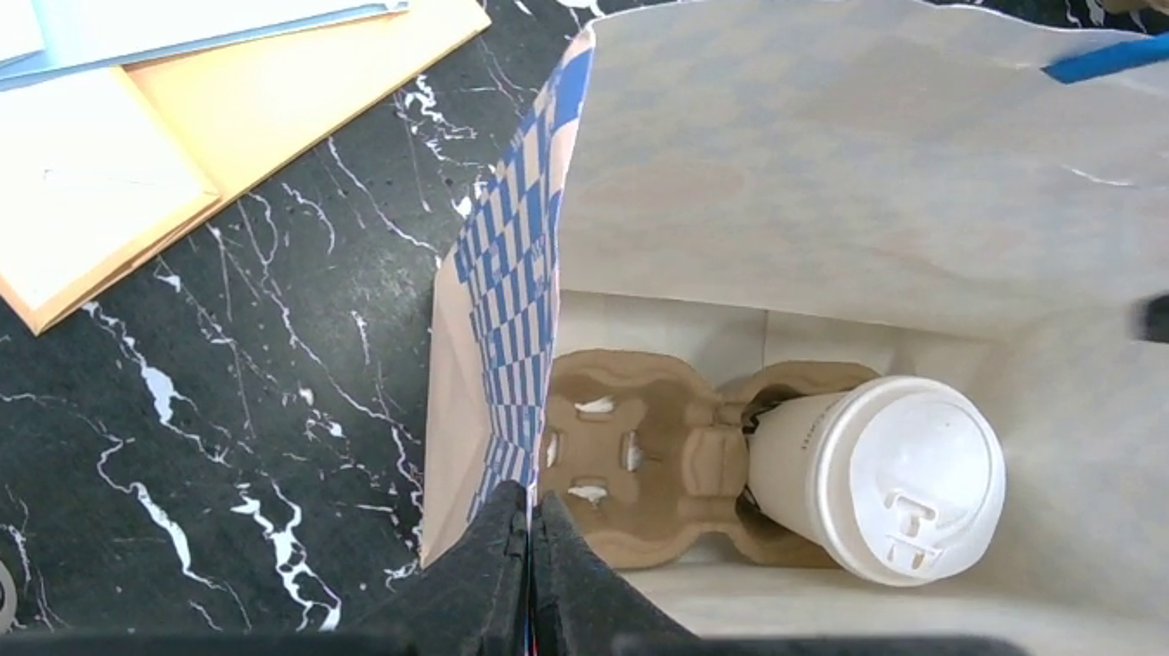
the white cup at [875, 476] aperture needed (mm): 101
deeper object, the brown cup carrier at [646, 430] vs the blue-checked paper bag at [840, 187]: brown cup carrier
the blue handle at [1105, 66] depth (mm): 146
